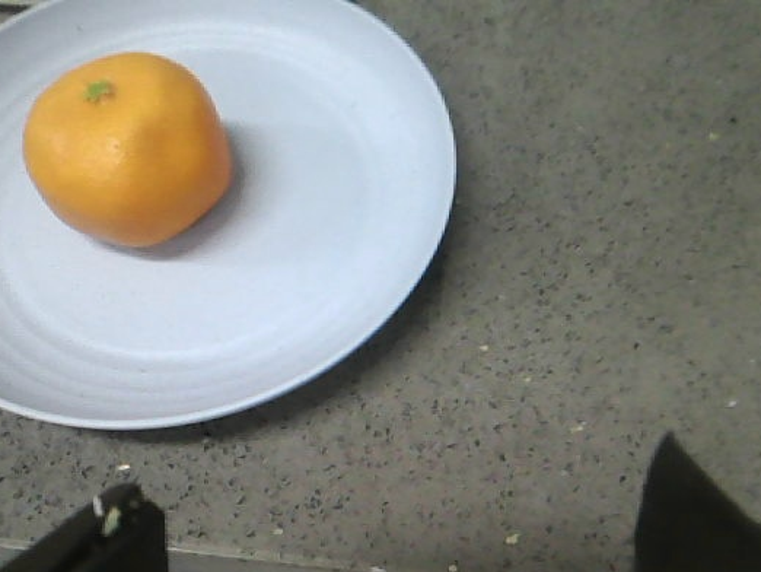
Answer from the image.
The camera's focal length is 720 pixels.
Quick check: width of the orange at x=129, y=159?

2.8 inches, roughly.

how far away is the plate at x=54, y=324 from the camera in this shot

11.2 inches.

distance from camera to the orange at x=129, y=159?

It's about 9.8 inches away.

